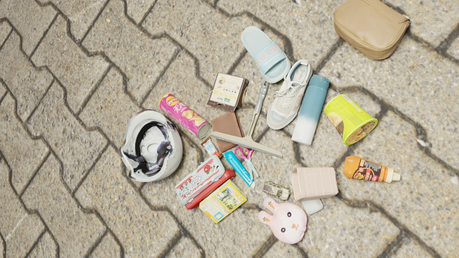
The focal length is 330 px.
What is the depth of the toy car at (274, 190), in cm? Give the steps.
Edges: (263, 185), (290, 196)
Physical size across the line of sight ≈ 9.1 cm
Size in pixels = √((290 - 263)² + (196 - 185)²) = 29 px
Distance from the camera = focal length × physical size / size in pixels = 330 × 9.1 / 29 = 103.6 cm
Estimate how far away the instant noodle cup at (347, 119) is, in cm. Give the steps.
Edges: (336, 95), (364, 137)
Physical size across the line of sight ≈ 14.5 cm
Size in pixels = √((364 - 336)² + (137 - 95)²) = 50 px
Distance from the camera = focal length × physical size / size in pixels = 330 × 14.5 / 50 = 95.7 cm
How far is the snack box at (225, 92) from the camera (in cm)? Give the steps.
Edges: (233, 75), (223, 109)
Physical size across the line of sight ≈ 12.4 cm
Size in pixels = √((233 - 223)² + (109 - 75)²) = 35 px
Distance from the camera = focal length × physical size / size in pixels = 330 × 12.4 / 35 = 116.9 cm
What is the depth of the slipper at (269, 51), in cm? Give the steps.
Edges: (250, 26), (282, 79)
Physical size across the line of sight ≈ 20.8 cm
Size in pixels = √((282 - 250)² + (79 - 26)²) = 62 px
Distance from the camera = focal length × physical size / size in pixels = 330 × 20.8 / 62 = 110.7 cm
